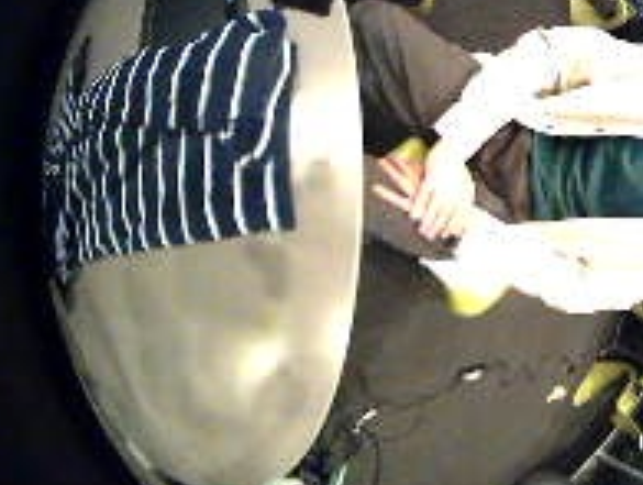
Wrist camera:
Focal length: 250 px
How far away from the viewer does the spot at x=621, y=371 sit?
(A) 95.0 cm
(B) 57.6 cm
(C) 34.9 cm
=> A
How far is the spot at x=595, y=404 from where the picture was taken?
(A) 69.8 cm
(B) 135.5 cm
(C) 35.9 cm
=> B
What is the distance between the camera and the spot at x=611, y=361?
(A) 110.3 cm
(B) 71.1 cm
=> A
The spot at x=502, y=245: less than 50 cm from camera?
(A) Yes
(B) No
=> A
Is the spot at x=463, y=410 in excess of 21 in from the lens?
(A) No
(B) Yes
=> B
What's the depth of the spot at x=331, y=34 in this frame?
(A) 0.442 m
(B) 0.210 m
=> B
